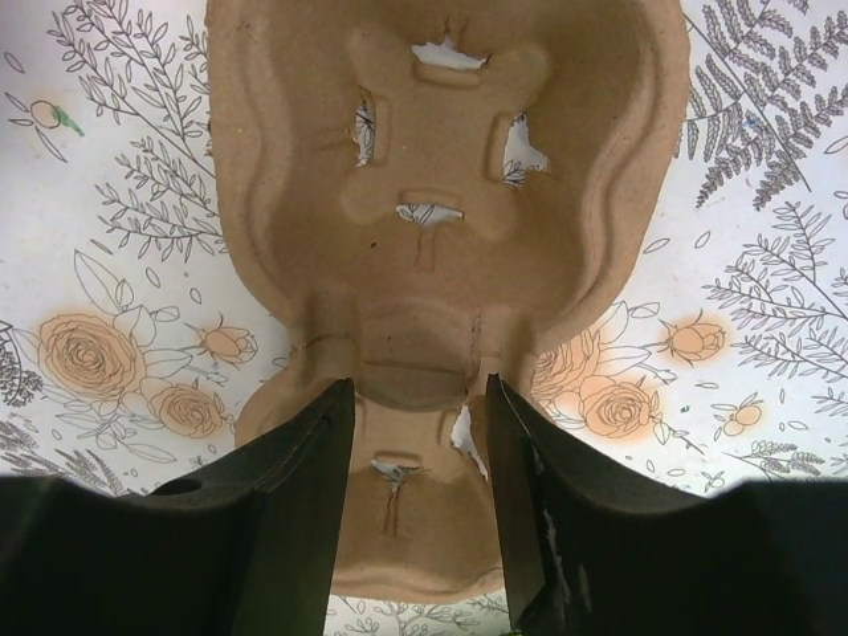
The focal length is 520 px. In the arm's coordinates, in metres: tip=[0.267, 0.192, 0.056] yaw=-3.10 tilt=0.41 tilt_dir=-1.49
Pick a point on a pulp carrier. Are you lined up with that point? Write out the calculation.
Pulp carrier: pixel (437, 159)
Where the gripper would land: (419, 387)
Gap right in the picture ≈ 0.005 m
Gap up in the picture ≈ 0.058 m
Picture right, in the arm's axes = (cos(yaw), sin(yaw)) = (cos(-3.10), sin(-3.10)) = (-0.999, -0.042)
Picture up, in the arm's axes = (-sin(yaw), cos(yaw)) = (0.042, -0.999)
Move = gap right · picture right + gap up · picture up = 0.005 · (-0.999, -0.042) + 0.058 · (0.042, -0.999) = (-0.003, -0.058) m
Goal = tip + move = (0.267, 0.192) + (-0.003, -0.058) = (0.264, 0.134) m
Length of the move = √((-0.003)² + (-0.058)²) = 0.058 m
Lined up (within 0.02 m)? 0.058 ≥ 0.02, so no
